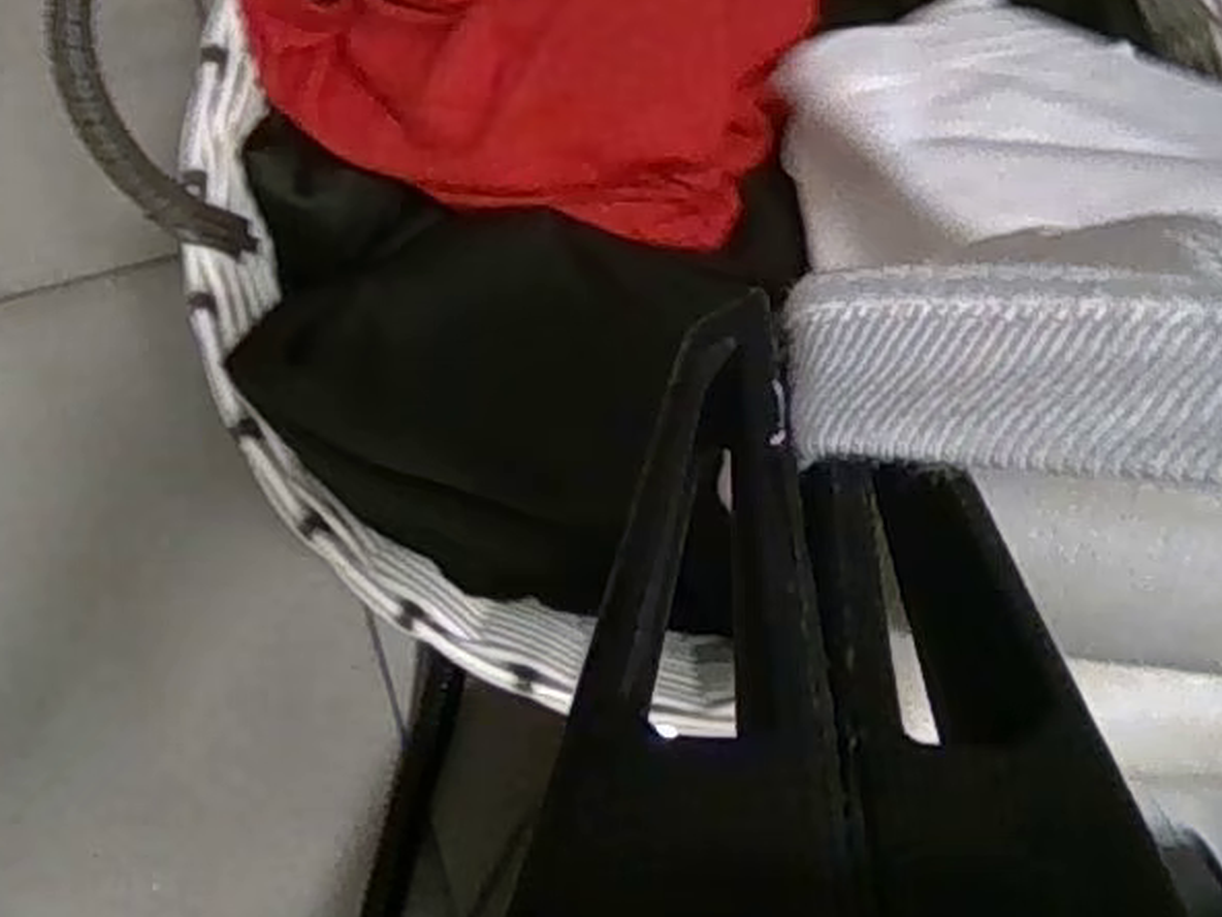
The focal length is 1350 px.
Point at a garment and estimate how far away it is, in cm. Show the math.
Position in the image: (448, 364)
Edges: (486, 595), (523, 209)
Size in the image = √((523 − 486)² + (595 − 209)²) = 388 px
Real size ≈ 13.3 cm
Depth = focal length × real size ÷ size in the image = 1350 × 13.3 ÷ 388 = 46.3 cm
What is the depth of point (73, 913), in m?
0.725
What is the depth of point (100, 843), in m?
0.729
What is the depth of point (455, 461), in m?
0.441
